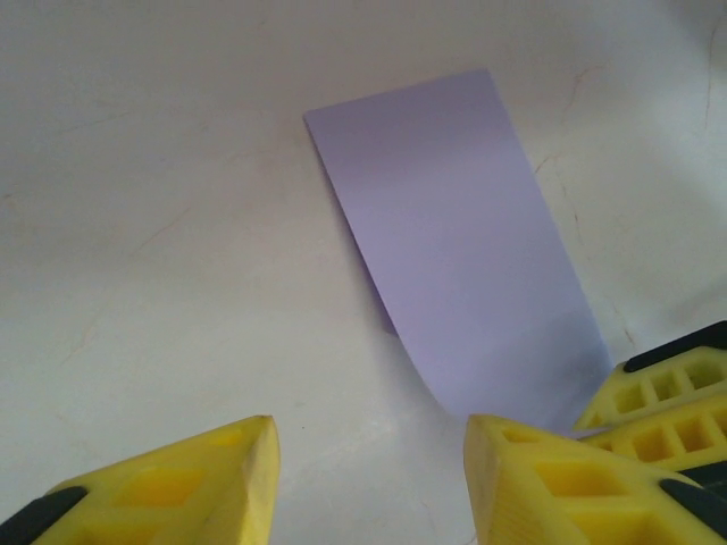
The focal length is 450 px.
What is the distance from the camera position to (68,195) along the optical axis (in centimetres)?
16.1

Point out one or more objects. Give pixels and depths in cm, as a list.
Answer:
- sheet (454, 237): 21.4 cm

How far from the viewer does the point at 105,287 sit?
164 millimetres

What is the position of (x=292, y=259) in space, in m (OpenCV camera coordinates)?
(-0.030, -0.005, 0.187)

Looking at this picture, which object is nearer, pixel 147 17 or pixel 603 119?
pixel 147 17

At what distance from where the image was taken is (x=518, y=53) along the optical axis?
0.752 feet

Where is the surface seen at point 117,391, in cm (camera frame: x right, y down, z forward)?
(-9.1, 4.4, 16.4)

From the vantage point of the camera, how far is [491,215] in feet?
0.724

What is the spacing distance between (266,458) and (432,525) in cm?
15.5

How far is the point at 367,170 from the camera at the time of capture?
200mm

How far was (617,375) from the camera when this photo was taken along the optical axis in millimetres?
165

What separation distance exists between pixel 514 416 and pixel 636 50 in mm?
221

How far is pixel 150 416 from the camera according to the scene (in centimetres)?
16.8

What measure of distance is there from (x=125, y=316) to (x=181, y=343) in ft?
0.074

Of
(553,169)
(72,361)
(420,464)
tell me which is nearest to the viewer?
(72,361)

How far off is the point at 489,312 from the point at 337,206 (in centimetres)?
9.1

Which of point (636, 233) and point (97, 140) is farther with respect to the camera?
point (636, 233)

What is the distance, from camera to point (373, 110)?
0.201m
